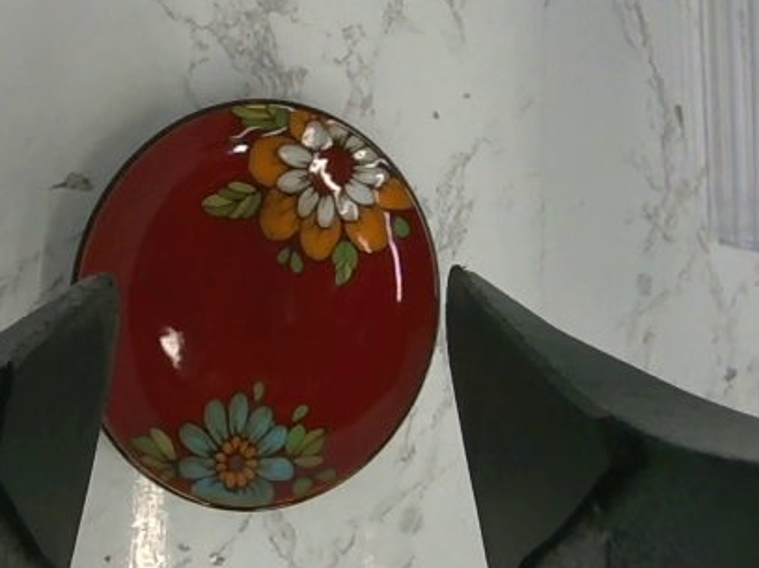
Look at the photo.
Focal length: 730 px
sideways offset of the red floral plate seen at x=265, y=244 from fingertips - left by 7 mm
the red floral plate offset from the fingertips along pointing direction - 94 mm
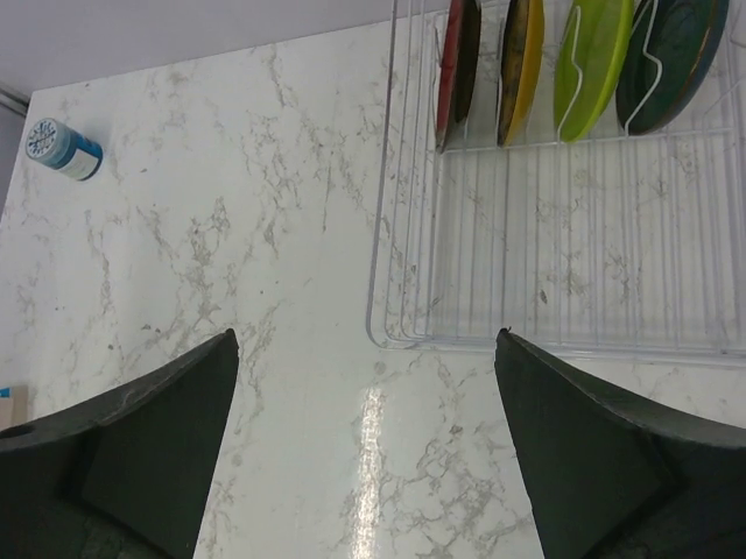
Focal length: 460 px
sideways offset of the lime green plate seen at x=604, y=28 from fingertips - right by 179 mm
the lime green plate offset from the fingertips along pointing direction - 282 mm
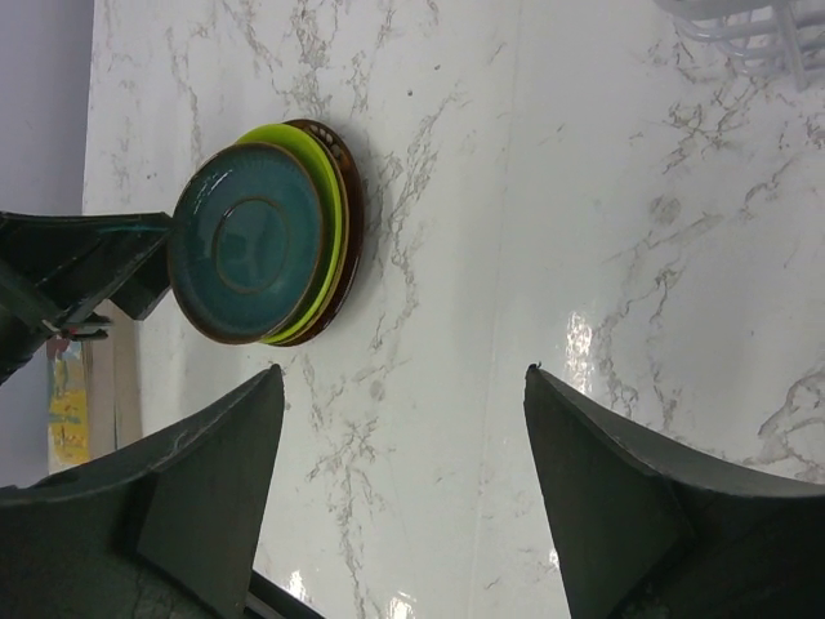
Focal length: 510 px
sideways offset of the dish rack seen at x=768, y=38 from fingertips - right by 148 mm
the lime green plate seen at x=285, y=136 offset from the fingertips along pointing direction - 230 mm
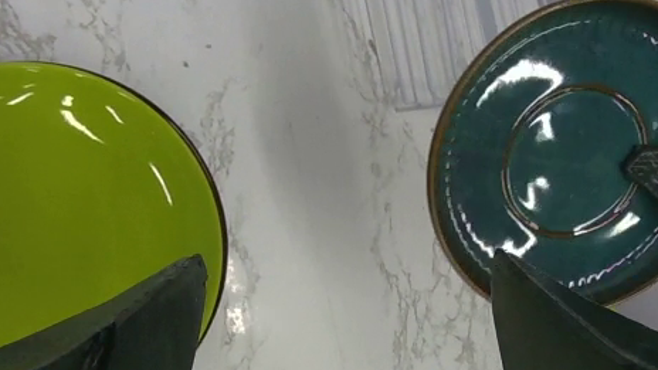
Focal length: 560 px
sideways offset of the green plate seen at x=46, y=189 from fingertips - left by 134 mm
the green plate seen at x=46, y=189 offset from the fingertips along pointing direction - 79 mm
